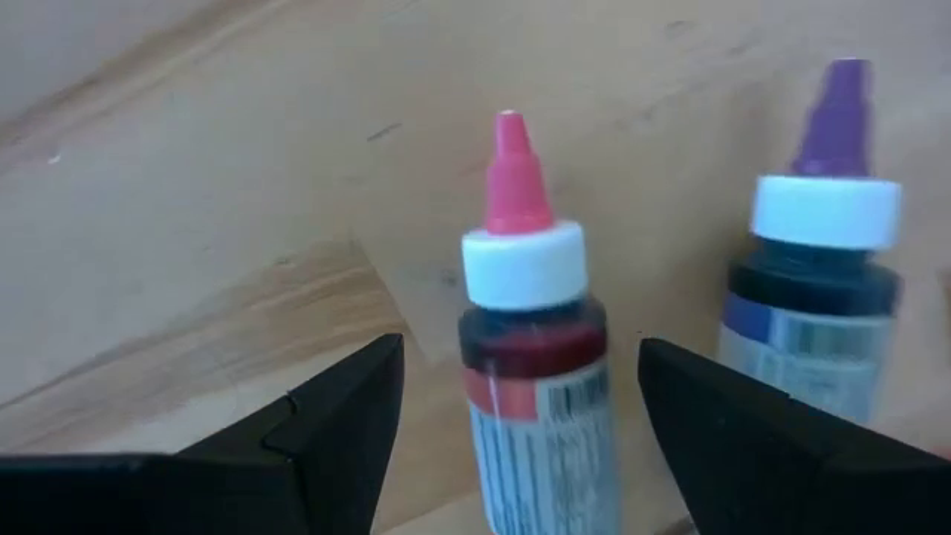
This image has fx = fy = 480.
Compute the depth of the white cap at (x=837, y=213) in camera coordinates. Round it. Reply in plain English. The distance between the lens and the white cap at (x=837, y=213) is 10cm.
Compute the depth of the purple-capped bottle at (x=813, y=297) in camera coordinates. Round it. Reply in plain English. The distance between the lens and the purple-capped bottle at (x=813, y=297) is 10cm.
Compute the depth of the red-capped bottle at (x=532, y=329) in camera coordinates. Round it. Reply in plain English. The distance between the lens and the red-capped bottle at (x=532, y=329) is 10cm.
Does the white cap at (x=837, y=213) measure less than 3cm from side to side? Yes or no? yes
